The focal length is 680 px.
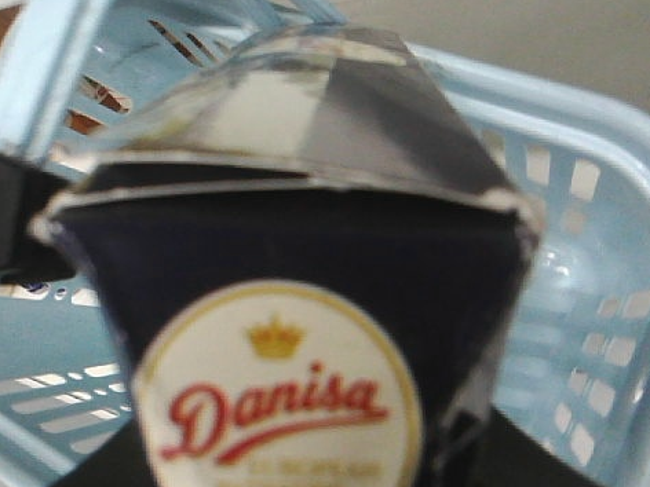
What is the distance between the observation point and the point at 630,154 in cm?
18.5

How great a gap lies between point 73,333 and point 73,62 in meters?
0.23

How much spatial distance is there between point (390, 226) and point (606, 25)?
452mm

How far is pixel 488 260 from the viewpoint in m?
0.07

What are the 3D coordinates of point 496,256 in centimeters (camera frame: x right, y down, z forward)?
(1.6, 0.1, 6.5)

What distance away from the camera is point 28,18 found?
134 mm

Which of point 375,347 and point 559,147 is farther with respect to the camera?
point 559,147

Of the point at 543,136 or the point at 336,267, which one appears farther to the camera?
the point at 543,136

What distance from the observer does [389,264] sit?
64mm

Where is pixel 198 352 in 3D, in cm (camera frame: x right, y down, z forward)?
(-1.4, 1.2, 7.4)

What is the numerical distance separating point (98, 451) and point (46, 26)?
0.09 meters

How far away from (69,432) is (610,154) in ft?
0.73

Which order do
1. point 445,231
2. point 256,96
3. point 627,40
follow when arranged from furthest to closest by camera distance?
point 627,40 → point 256,96 → point 445,231

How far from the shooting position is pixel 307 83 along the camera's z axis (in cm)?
11.1

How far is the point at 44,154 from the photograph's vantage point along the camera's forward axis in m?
0.14

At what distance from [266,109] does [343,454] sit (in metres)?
0.05

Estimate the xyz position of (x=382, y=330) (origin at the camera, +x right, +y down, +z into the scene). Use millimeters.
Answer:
(6, 9, 71)

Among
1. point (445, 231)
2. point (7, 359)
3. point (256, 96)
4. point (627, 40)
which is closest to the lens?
point (445, 231)

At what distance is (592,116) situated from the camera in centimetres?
18.6

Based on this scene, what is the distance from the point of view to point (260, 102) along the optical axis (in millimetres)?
97

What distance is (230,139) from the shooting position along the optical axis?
0.253ft

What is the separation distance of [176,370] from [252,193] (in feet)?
0.07

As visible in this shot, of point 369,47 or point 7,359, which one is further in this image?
point 7,359
